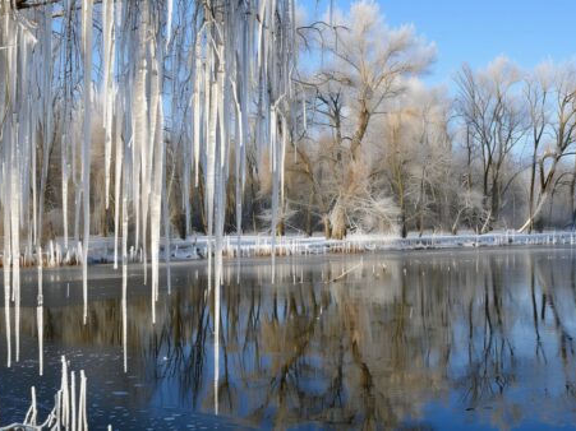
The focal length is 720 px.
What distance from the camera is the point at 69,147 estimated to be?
3071mm

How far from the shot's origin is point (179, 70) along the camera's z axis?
2.69 meters

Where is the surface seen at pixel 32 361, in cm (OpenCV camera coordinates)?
(-250, 143, 709)

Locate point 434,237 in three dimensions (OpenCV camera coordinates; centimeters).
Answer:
(608, 93, 2982)

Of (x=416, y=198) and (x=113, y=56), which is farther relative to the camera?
(x=416, y=198)

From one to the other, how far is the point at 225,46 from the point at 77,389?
14.5 feet

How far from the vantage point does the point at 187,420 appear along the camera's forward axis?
5001 mm

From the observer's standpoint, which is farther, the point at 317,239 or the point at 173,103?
the point at 317,239

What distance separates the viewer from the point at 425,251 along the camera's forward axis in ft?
84.1

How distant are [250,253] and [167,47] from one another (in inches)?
813

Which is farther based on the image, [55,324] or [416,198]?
[416,198]

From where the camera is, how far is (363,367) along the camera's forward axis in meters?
6.68

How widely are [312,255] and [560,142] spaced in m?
21.7

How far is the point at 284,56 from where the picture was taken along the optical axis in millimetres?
2684

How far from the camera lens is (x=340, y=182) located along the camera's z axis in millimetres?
27541

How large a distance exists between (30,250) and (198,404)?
2809mm

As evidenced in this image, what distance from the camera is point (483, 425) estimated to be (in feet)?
15.9

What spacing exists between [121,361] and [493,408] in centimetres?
363

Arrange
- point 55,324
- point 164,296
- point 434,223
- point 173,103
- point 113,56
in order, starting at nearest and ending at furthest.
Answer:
point 113,56
point 173,103
point 55,324
point 164,296
point 434,223

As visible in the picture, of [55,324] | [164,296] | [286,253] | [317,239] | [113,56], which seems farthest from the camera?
[317,239]

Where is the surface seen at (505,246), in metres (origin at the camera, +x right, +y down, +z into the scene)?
(8.77, 1.26, 29.04)

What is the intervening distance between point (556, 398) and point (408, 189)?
27380mm

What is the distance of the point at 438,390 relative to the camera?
5768mm
